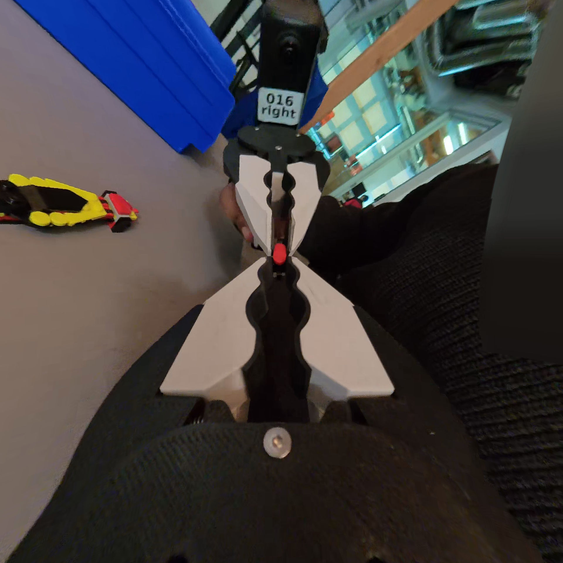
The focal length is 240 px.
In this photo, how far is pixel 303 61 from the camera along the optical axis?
7.19 inches

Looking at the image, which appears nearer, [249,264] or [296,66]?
[296,66]

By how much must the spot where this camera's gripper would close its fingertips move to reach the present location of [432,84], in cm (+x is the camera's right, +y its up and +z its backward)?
(212.1, 275.7, -316.2)

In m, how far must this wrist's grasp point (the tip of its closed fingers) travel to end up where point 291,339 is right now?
0.106

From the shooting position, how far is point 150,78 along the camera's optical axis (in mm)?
251

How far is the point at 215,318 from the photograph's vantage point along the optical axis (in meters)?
0.088

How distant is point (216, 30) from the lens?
3.762ft

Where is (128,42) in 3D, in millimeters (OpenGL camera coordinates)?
(-148, 231, -228)

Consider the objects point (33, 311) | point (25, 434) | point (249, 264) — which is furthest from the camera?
point (249, 264)

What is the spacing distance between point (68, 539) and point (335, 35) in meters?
6.931

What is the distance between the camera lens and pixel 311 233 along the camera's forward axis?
36.3 centimetres

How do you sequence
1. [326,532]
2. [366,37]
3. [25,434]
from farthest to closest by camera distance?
[366,37], [25,434], [326,532]

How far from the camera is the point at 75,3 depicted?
20.9 centimetres

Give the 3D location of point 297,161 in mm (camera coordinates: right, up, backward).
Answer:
(14, 103, -202)

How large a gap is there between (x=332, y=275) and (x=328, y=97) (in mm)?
2583

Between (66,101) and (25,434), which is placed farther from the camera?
(66,101)

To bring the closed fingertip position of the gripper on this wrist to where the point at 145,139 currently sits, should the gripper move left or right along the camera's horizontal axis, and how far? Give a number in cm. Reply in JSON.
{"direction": "left", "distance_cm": 15.5}

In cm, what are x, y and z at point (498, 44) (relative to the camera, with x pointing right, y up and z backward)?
(213.5, 233.5, -232.6)

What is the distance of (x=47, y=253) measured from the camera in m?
0.138

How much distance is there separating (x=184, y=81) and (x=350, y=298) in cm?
29.4

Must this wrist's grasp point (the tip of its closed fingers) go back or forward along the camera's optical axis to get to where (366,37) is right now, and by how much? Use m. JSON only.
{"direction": "forward", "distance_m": 4.238}

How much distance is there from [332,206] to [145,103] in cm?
26.6

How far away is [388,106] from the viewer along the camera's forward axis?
4.751 m

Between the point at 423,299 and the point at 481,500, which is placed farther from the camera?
the point at 423,299

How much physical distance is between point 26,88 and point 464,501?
12.61 inches

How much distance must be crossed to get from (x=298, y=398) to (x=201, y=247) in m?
0.178

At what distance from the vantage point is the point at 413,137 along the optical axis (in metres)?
3.270
